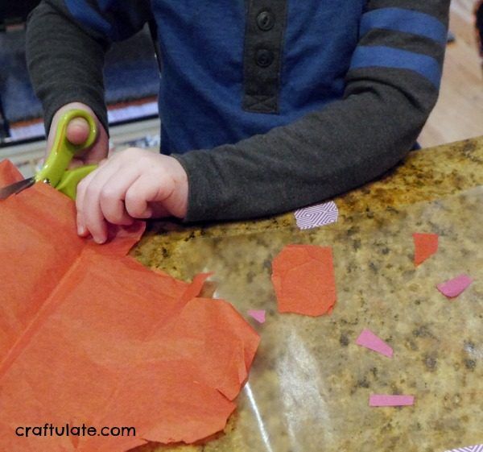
Input: How far does the cut orange paper scrap at (304, 279) lie from the point of view of this shot (cm)?
Output: Roughly 66.4 centimetres
Input: From where the camera is, is the green scissor handle at (66, 155) the more distant one compared to the pink paper rectangle at (390, 400)?
Output: Yes
Input: Please compute the straight-line distance between the spot at pixel (172, 372) and the spot at pixel (270, 46). (Unit: cm)
Output: Roughly 33.0 centimetres
Input: How far does the small pink paper triangle at (373, 343) lie from the point of view of this shot (cm)?
Output: Roughly 61.9 centimetres
Input: does the spot at pixel (172, 372) sit closer to the lens than the spot at pixel (438, 39) does
Output: Yes
Input: The spot at pixel (470, 302) is how far from the camera (cm)?
Output: Roughly 63.5 centimetres
